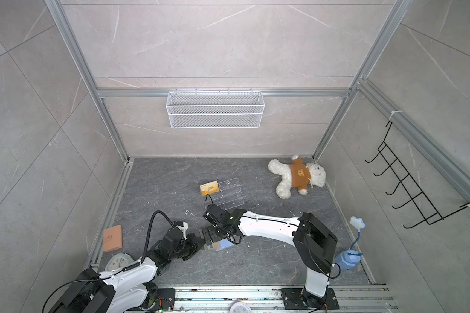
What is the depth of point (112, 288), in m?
0.455
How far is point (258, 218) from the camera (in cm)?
58.7
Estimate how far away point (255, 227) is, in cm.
57.7
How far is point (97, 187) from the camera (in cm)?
100.7
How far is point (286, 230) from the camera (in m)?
0.506
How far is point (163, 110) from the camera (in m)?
0.880
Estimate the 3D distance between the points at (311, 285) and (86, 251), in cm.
92.2
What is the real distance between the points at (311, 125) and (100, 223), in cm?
123.0
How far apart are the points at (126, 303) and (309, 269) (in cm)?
52.1
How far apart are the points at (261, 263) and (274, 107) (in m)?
0.746
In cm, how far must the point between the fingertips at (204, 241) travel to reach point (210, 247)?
3.5
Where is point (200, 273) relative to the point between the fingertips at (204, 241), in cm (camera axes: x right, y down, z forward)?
-1.5, 11.8, -3.9
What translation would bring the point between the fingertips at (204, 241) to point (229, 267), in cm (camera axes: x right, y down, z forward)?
10.6, 10.1, -2.3
